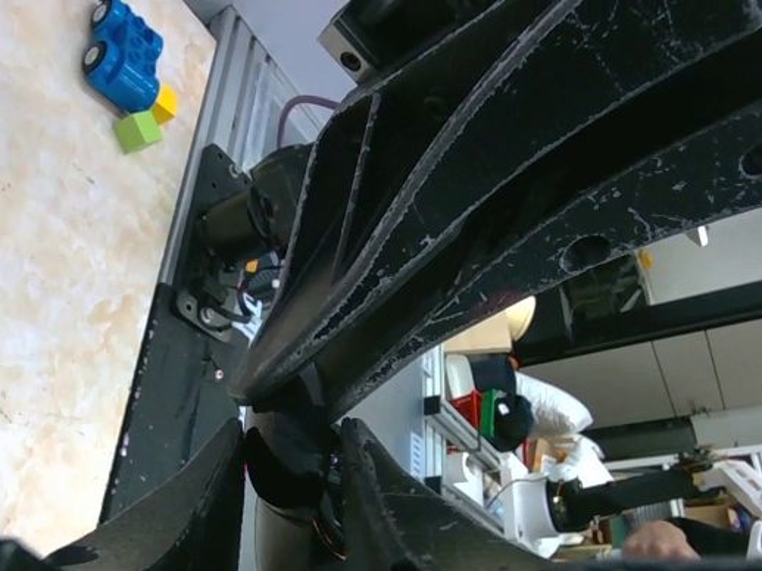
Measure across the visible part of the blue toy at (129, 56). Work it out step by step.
Actual size ~ 5.6 cm
Opposite edges: (86, 54), (156, 58)
Size in the image = sqrt((156 - 86)**2 + (58 - 54)**2) = 70 px
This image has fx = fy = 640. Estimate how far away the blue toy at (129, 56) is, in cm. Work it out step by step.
Depth = focal length * actual size / size in the image = 640 * 5.6 / 70 = 51.2 cm
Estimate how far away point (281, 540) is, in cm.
14.5
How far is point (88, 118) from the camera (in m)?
0.50
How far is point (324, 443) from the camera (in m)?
0.14
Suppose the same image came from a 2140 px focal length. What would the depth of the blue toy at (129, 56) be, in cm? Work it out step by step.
Depth = focal length * actual size / size in the image = 2140 * 5.6 / 70 = 171.2 cm
